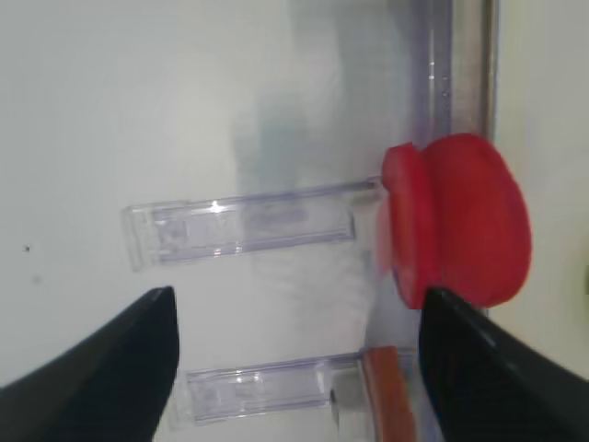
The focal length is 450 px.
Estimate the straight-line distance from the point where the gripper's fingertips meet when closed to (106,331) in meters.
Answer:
0.05

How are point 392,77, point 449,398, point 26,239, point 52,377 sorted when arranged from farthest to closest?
point 26,239 > point 392,77 > point 449,398 > point 52,377

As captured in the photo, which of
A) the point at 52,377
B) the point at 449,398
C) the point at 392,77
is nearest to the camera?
the point at 52,377

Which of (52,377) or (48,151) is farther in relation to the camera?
(48,151)

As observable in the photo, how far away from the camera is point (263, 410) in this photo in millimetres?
302

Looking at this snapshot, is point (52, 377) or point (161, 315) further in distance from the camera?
point (161, 315)

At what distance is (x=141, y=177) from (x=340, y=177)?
0.11m

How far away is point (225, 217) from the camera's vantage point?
263 millimetres

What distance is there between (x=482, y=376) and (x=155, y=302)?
0.232 feet

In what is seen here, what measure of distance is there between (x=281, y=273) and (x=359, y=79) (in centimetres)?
12.1

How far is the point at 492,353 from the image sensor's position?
83mm

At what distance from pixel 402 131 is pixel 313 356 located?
153 mm

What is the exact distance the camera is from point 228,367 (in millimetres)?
292

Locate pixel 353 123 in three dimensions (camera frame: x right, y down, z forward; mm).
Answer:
(32, -42, 249)

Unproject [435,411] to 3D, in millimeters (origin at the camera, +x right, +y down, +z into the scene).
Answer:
(33, 50, 108)

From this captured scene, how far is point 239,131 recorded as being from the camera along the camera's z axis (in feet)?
0.82

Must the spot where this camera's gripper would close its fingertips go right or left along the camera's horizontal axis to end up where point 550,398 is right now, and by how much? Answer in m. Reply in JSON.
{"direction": "right", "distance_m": 0.038}

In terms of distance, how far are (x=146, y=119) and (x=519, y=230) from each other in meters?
0.19

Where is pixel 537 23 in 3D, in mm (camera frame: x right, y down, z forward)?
(126, -92, 236)

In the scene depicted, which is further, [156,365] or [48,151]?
[48,151]

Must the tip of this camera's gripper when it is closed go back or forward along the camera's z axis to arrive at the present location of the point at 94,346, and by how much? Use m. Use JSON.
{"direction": "back", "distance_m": 0.034}

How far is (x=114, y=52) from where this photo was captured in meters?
0.24

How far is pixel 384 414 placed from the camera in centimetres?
21.3

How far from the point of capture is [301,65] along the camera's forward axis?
9.47 inches

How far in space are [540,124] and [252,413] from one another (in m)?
0.25

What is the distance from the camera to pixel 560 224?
26.8 cm

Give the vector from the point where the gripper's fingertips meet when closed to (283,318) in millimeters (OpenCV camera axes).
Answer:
(-8, 46, 162)
